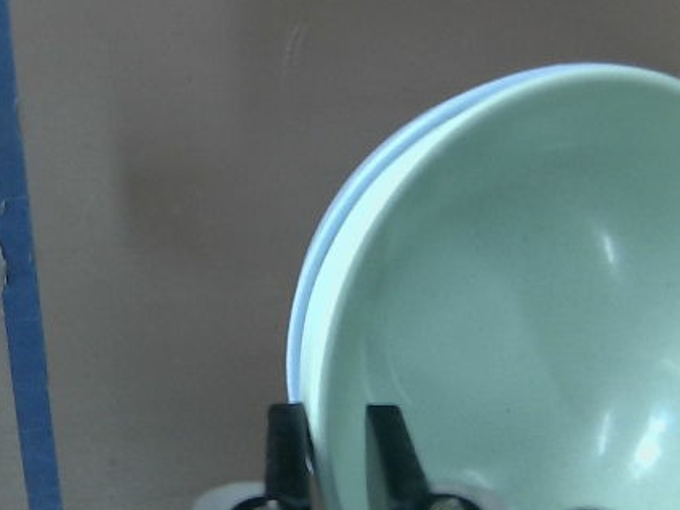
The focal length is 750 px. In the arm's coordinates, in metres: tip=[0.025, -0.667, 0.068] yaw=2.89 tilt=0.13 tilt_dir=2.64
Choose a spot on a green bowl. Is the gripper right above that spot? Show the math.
Green bowl: pixel (557, 282)
Where the gripper would land: (335, 452)
Offset right in the picture ≈ 0.077 m
Offset up in the picture ≈ 0.018 m
Picture right, in the arm's axes = (cos(yaw), sin(yaw)) = (cos(2.89), sin(2.89)) = (-0.969, 0.249)
Picture up, in the arm's axes = (-sin(yaw), cos(yaw)) = (-0.249, -0.969)
Move = offset right · picture right + offset up · picture up = 0.077 · (-0.969, 0.249) + 0.018 · (-0.249, -0.969) = (-0.079, 0.002) m
Target = tip + move = (0.025, -0.667) + (-0.079, 0.002) = (-0.054, -0.665) m
Distance to move = √((-0.079)² + 0.002²) = 0.079 m
Lined up (within 0.02 m)? 0.079 ≥ 0.02, so no
